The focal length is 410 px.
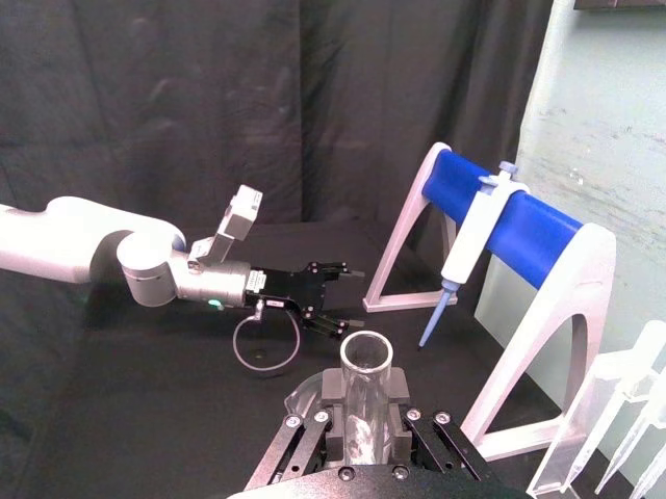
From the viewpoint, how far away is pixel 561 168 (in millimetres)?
828

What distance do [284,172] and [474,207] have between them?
1.758ft

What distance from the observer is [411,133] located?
913 mm

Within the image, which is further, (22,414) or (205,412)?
(22,414)

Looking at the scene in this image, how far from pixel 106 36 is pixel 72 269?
0.467 metres

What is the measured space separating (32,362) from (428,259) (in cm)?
100.9

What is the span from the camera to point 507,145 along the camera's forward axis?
909mm

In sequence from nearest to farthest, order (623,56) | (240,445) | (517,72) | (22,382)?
(240,445), (623,56), (517,72), (22,382)

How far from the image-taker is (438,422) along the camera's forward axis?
13.7cm

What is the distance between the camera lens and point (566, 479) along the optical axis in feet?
1.320

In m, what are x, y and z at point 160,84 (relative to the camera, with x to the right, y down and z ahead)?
(-0.319, -0.308, 0.755)

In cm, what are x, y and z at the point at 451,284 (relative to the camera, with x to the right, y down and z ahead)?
(13.4, 3.9, 46.3)

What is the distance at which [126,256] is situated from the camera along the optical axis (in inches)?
18.29

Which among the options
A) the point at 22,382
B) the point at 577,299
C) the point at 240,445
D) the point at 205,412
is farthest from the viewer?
the point at 22,382

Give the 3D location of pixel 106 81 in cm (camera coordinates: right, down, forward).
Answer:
(-40.9, -30.6, 73.6)

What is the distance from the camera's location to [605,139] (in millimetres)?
736

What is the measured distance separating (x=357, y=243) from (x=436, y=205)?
347mm

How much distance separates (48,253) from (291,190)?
1.726 ft

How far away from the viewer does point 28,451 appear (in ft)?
1.383

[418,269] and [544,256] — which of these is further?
[418,269]

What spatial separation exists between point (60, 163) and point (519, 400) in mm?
893

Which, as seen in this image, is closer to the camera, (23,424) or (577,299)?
(577,299)

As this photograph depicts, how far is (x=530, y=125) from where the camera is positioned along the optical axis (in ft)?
2.949
